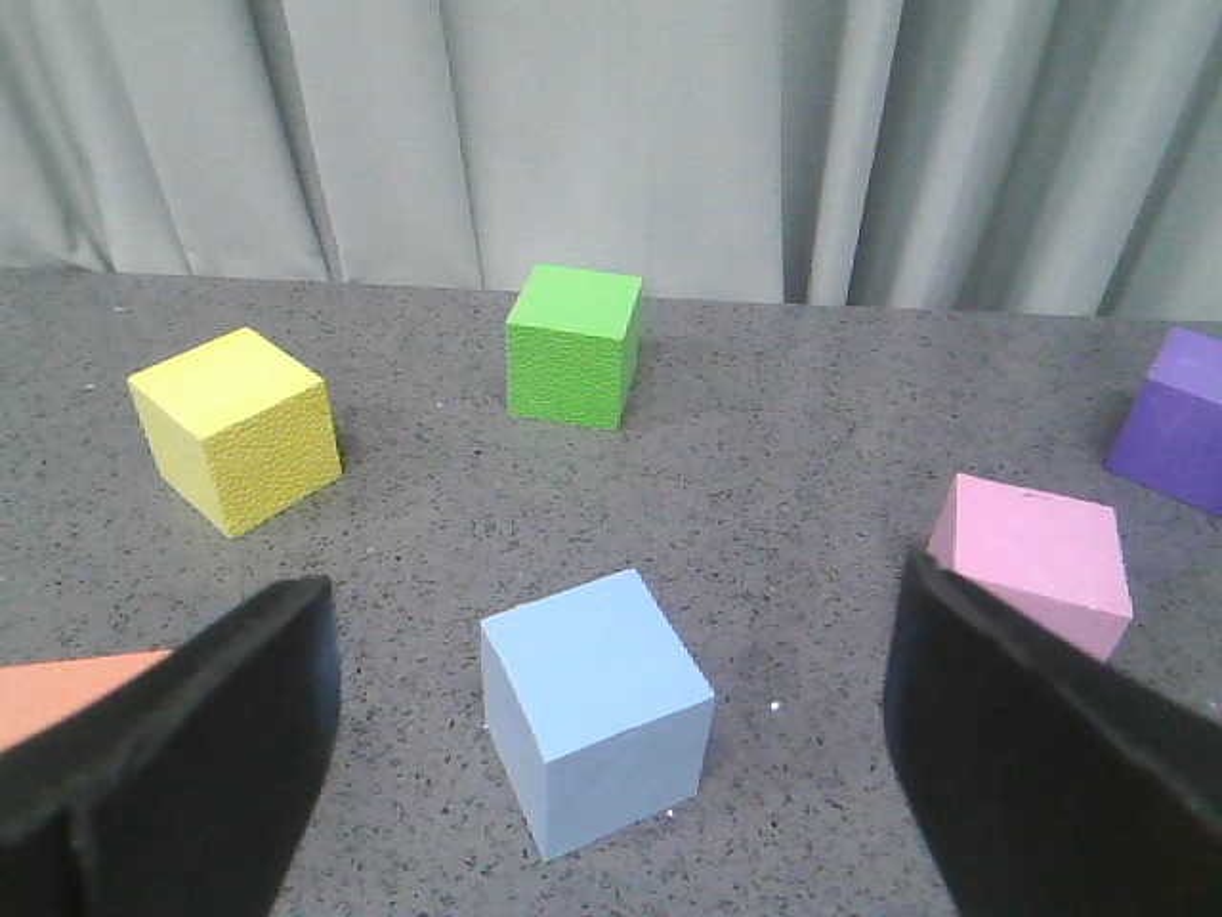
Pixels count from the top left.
Q1. The pale blue block at 596,692 vs the yellow cube at 239,428, which is nearer the lens?
(A) the pale blue block
(B) the yellow cube
A1. (A) the pale blue block

